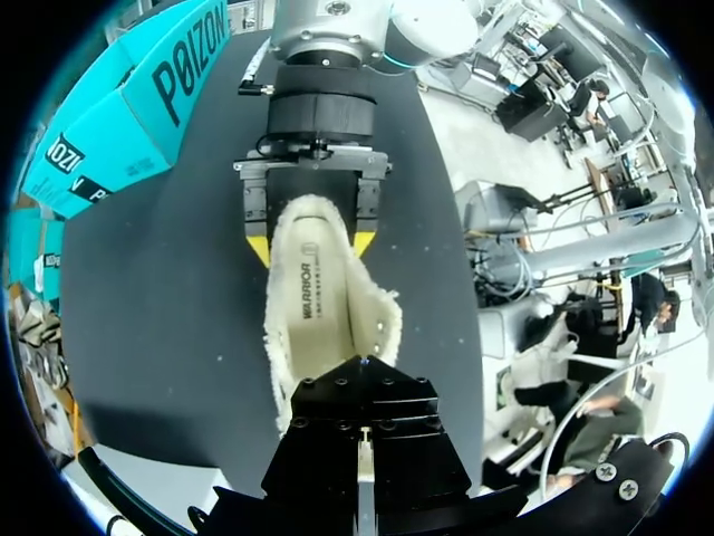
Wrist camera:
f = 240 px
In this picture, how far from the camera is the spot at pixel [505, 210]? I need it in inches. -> roughly 36.1 inches
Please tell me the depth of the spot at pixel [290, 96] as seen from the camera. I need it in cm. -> roughly 11.8 centimetres
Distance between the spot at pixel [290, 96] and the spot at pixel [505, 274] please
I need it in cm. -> roughly 105.1 centimetres
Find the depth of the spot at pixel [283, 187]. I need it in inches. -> roughly 9.6 inches
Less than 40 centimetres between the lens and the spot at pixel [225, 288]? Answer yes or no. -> yes
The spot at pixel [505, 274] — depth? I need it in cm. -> roughly 91.3 centimetres
